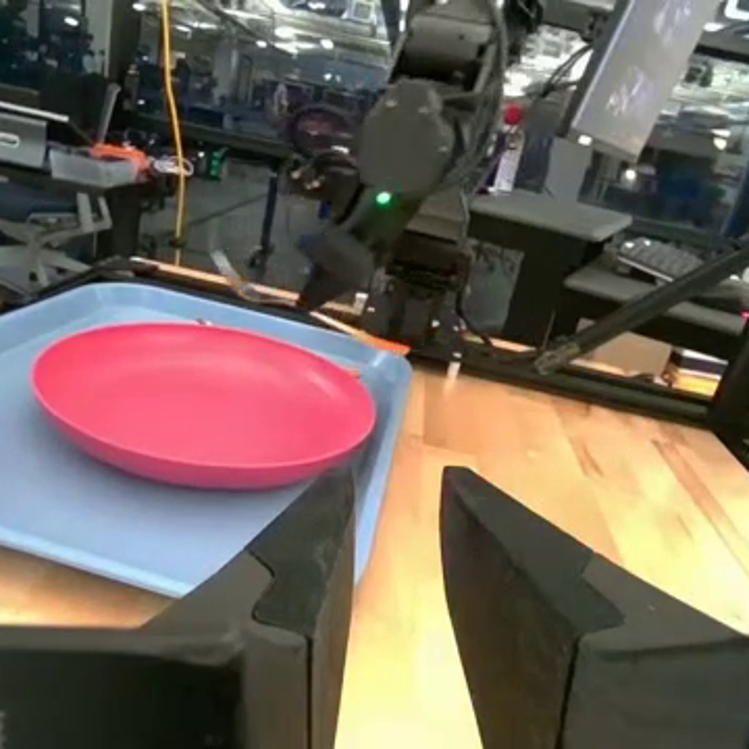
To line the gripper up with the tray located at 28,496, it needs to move 193mm to the left.
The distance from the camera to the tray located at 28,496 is 402mm.
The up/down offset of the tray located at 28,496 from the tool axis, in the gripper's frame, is 146mm down.
